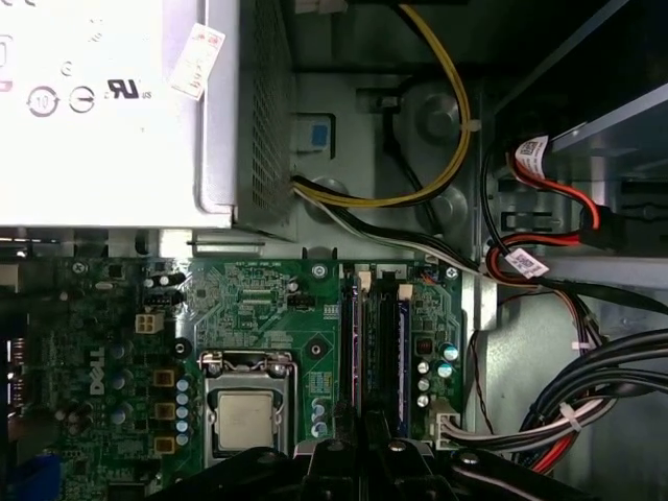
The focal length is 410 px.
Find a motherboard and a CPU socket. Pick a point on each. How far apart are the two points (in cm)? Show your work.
Motherboard: at (165, 365), depth ≈ 22.5 cm
CPU socket: at (252, 409), depth ≈ 22.2 cm
Gap in the image plane ≈ 5.3 cm
Depth gap = 22.5 - 22.2 = 0.3 cm
Total distance = √(gap in the image plane² + depth gap²) = √(5.3² + 0.3²) = 5.3 cm
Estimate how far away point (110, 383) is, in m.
0.228
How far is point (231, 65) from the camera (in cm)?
8.6
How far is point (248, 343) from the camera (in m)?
0.228
